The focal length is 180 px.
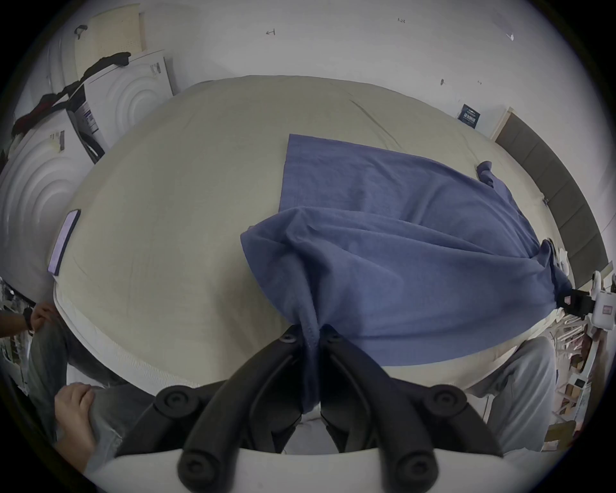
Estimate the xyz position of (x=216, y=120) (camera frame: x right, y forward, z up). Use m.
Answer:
(-0.207, 0.312, 0.285)

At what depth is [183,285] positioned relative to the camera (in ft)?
0.504

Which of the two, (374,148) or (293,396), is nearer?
(293,396)

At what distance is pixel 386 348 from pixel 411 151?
349 millimetres

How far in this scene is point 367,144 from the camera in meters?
0.284

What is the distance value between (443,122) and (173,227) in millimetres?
918

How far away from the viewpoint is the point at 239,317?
0.481 feet

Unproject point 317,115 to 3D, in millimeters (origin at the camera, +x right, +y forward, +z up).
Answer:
(20, 330, 286)

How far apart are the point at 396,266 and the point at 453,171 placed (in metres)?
0.263

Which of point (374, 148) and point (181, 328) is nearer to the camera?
point (181, 328)

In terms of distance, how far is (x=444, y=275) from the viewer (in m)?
0.166

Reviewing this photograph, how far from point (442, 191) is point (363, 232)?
185 mm

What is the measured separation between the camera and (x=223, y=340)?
0.136m

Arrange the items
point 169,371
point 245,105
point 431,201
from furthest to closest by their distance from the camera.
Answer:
point 245,105 → point 431,201 → point 169,371

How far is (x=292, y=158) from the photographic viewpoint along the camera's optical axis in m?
0.246

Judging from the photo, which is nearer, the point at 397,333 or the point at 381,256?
the point at 397,333

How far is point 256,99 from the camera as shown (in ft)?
1.245

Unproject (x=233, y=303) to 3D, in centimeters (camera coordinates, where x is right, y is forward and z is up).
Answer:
(-6.8, 15.2, -5.1)

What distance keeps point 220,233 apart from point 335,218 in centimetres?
12.5

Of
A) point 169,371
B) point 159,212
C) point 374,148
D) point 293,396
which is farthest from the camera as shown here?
point 374,148

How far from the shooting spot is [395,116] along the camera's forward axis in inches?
15.31

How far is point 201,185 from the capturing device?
21.4 centimetres

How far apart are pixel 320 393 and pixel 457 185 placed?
0.368 metres
